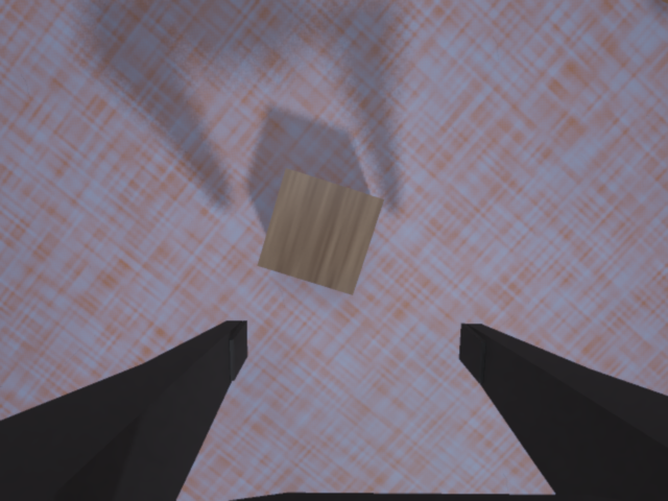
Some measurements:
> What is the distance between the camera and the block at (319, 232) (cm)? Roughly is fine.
16 centimetres.
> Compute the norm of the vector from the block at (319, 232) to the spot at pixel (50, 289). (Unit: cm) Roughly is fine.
17 centimetres.
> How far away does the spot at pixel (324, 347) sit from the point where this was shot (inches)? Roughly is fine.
8 inches.
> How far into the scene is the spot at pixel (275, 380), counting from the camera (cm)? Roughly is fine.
22 centimetres.
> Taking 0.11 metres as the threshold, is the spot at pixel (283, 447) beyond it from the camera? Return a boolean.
True
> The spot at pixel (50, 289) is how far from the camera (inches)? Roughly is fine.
8 inches.
